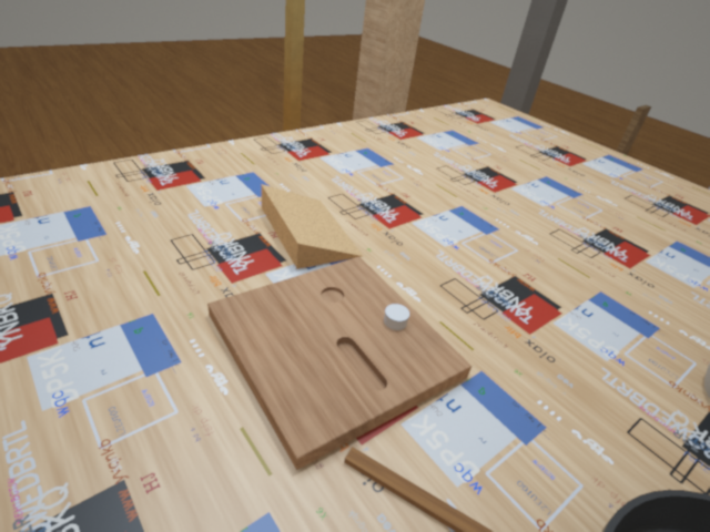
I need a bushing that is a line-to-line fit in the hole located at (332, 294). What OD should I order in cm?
1.8 cm
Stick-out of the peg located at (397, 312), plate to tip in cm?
0.9 cm
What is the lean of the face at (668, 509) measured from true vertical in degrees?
12 deg
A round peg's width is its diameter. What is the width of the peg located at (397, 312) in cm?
1.7 cm
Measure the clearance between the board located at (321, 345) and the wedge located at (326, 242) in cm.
1.3 cm
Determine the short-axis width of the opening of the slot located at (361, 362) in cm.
1.3 cm
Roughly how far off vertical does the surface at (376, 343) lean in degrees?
90 deg
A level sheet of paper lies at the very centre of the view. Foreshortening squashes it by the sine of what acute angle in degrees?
37 deg
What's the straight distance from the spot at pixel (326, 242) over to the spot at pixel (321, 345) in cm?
11.9 cm
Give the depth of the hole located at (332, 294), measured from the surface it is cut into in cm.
0.4 cm
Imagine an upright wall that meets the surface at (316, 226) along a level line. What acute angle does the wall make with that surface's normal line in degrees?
23 deg
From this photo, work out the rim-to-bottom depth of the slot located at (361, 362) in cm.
0.7 cm
